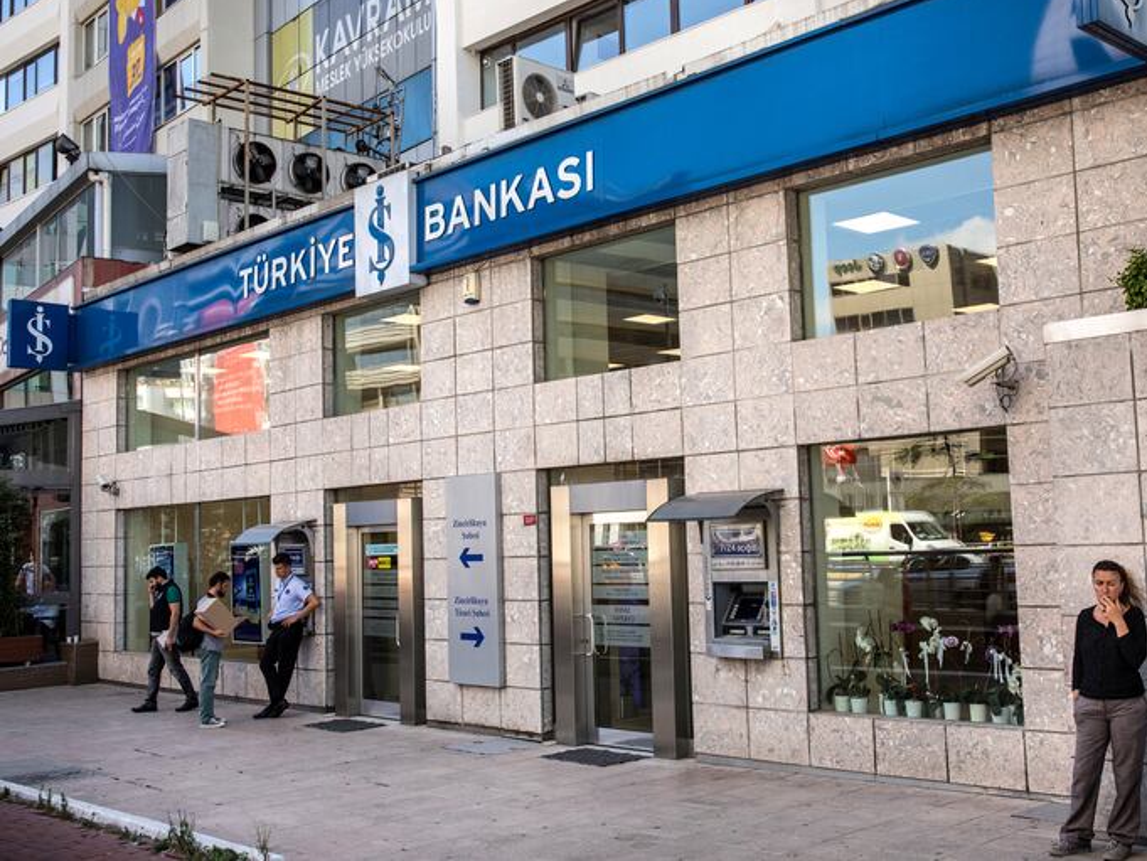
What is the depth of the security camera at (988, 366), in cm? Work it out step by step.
Opposite edges: (963, 385), (1013, 351)
True size: about 39.6 cm
Size in pixels = sqrt((1013 - 963)^2 + (385 - 351)^2) = 60 px
Focal length: about 1290 px
Distance = focal length * true size / size in pixels = 1290 * 39.6 / 60 = 851.4 cm
